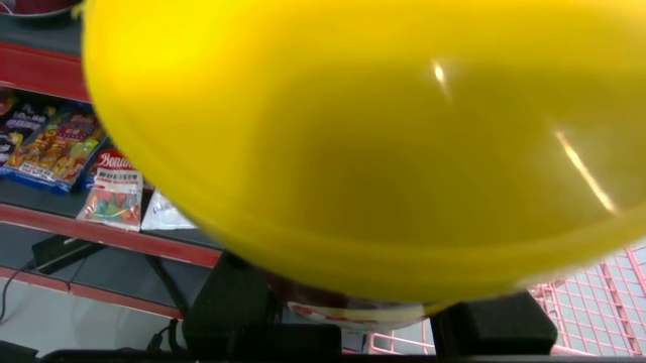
Prompt: What is the depth value of the surface at (120, 308)? Tell me briefly.
Response: Somewhere near 1.021 metres.

Prompt: What is the depth value of the surface at (109, 155)? Tell me briefly.
Response: Somewhere near 0.690 metres.

Prompt: What is the depth value of the surface at (175, 298)? Tell me briefly.
Response: Somewhere near 0.966 metres.

Prompt: What is the depth value of the surface at (34, 307)? Tell me briefly.
Response: Somewhere near 1.017 metres.

Prompt: What is the depth value of the surface at (123, 236)? Tell me briefly.
Response: Somewhere near 0.654 metres.

Prompt: What is the depth value of the surface at (149, 328)? Tell me briefly.
Response: Somewhere near 1.000 metres.

Prompt: How far off is the surface at (92, 160) from whoever took this picture? Answer in a sentence.
Response: That's 0.701 metres.

